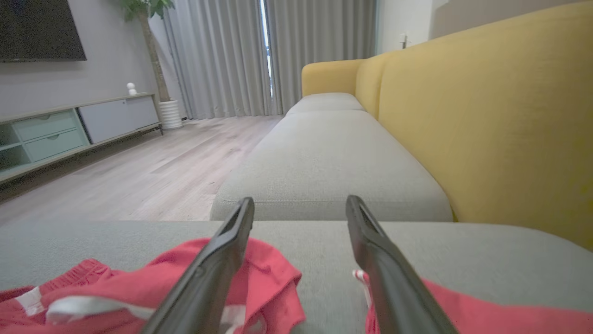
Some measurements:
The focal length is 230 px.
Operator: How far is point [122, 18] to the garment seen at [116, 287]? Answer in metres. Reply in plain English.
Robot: Going straight from point [122, 18] to the garment seen at [116, 287] covers 3.632 metres.
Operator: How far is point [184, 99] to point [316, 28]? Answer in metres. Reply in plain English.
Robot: Going straight from point [184, 99] to point [316, 28] covers 2.259 metres.
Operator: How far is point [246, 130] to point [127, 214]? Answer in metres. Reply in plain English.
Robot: Going straight from point [246, 130] to point [127, 214] covers 1.769 metres.
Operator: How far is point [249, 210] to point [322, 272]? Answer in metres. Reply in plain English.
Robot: Going straight from point [249, 210] to point [322, 272] covers 0.184 metres.
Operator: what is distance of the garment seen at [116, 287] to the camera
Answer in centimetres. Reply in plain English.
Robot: The garment seen at [116, 287] sits 14.7 centimetres from the camera.
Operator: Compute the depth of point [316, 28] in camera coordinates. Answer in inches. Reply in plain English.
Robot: From the lens, point [316, 28] is about 117.8 inches away.
